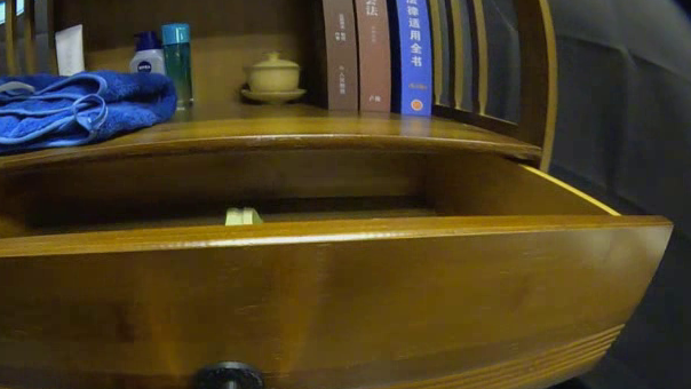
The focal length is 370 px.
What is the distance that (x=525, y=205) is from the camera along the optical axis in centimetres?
28.3

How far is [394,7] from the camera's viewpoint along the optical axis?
0.38m

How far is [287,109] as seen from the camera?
0.42 meters

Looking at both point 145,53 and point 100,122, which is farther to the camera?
point 145,53

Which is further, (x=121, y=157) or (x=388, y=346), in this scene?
(x=121, y=157)

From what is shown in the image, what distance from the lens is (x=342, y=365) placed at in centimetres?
14.1

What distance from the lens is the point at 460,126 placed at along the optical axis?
0.36 meters

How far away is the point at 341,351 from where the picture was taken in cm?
13.8

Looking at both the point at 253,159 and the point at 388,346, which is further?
the point at 253,159

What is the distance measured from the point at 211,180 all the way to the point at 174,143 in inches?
5.63

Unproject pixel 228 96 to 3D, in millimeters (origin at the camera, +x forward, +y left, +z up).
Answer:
(535, 166, 176)

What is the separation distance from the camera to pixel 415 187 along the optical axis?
42.4 centimetres

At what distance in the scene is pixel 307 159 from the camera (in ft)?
1.24

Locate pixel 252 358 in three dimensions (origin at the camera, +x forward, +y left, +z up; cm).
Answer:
(12.8, 3.3, -7.2)

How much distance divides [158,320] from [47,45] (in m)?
0.52

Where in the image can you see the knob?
(229, 387)

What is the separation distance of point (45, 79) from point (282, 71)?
281mm

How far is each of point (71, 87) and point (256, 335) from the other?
0.28m
